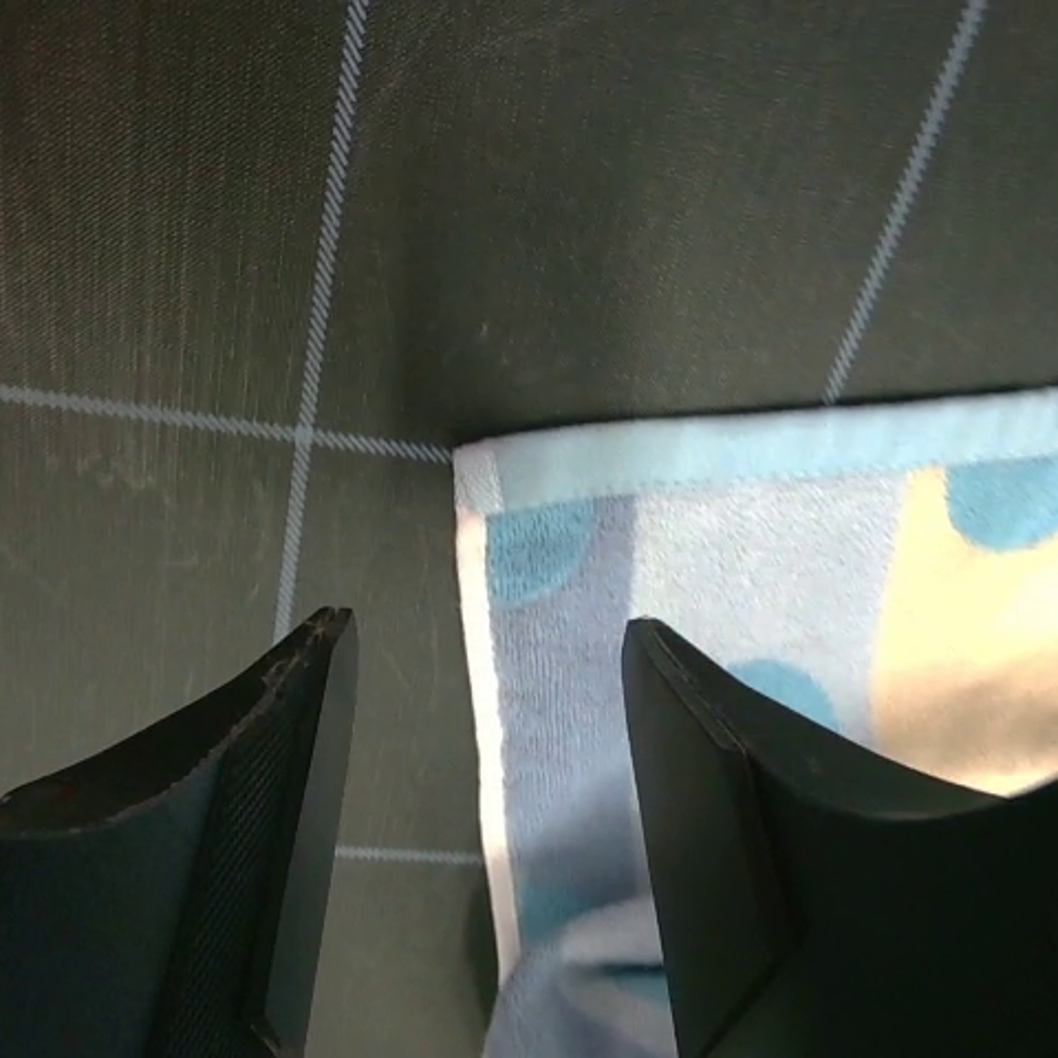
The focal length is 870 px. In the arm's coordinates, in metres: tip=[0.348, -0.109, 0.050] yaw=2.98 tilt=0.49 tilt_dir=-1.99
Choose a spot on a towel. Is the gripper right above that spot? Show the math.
Towel: at (964, 583)
Spot straight below the gripper: (468, 552)
Error right in the picture ≈ 0.117 m
Error up in the picture ≈ -0.015 m
Picture right, in the arm's axes = (cos(yaw), sin(yaw)) = (cos(2.98), sin(2.98)) = (-0.987, 0.161)
Picture up, in the arm's axes = (-sin(yaw), cos(yaw)) = (-0.161, -0.987)
Move = error right * picture right + error up * picture up = 0.117 * (-0.987, 0.161) + (-0.015) * (-0.161, -0.987) = (-0.113, 0.034) m
Goal = tip + move = (0.348, -0.109) + (-0.113, 0.034) = (0.235, -0.075) m
Length of the move = sqrt((-0.113)^2 + 0.034^2) = 0.118 m
Lined up (within 0.02 m)? 0.118 >= 0.02, so no
